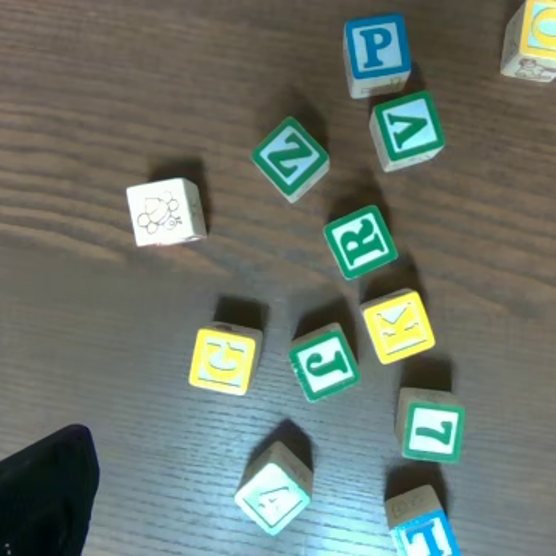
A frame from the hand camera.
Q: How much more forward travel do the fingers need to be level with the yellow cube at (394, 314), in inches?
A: 6.0 in
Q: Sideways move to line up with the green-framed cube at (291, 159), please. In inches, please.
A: Left by 0.8 in
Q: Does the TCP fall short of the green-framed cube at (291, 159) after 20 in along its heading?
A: No
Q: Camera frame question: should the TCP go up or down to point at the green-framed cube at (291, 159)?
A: Up
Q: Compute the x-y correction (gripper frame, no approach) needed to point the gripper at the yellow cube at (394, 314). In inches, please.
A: Right by 1.2 in / down by 2.2 in
